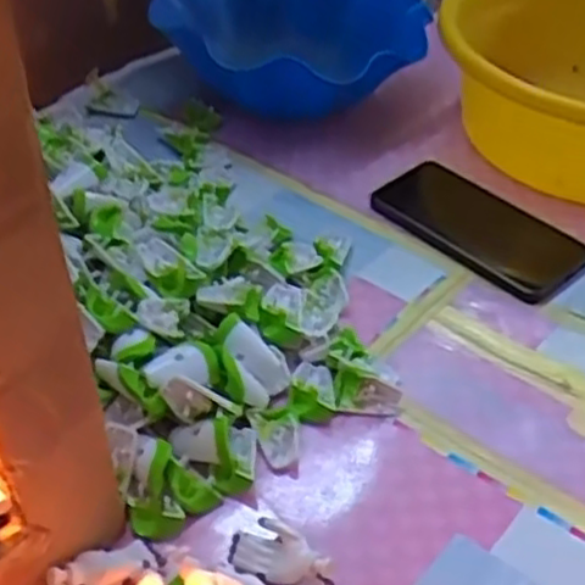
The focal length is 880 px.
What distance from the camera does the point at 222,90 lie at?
758mm

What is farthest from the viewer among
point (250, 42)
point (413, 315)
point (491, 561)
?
point (250, 42)

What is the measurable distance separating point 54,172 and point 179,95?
247 mm

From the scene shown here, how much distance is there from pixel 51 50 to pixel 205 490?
51.0 cm

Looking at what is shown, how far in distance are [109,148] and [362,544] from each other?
34.6 cm

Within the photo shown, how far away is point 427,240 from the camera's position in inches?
26.34

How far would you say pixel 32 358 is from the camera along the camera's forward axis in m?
0.36

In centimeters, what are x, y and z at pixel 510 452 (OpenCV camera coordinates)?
(13.0, 9.6, 52.4)

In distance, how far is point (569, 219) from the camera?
692 millimetres

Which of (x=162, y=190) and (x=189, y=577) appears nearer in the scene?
(x=189, y=577)

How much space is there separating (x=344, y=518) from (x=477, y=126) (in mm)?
375

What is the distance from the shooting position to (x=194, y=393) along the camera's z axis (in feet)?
1.62

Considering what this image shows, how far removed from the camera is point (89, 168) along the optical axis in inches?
22.56

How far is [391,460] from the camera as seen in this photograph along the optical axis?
0.52m

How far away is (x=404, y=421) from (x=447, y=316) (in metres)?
0.10

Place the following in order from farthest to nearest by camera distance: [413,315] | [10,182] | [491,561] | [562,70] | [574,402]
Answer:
[562,70] → [413,315] → [574,402] → [491,561] → [10,182]

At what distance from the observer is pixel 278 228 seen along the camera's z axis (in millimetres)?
653

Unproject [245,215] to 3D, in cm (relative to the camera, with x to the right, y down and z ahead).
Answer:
(-3.6, -6.0, 68.9)

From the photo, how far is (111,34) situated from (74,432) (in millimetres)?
510

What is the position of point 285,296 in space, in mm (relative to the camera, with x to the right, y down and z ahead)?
(-4, 3, 585)

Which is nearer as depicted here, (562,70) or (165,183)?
(165,183)

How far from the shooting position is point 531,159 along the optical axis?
72.6 centimetres

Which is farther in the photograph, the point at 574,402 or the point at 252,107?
the point at 252,107
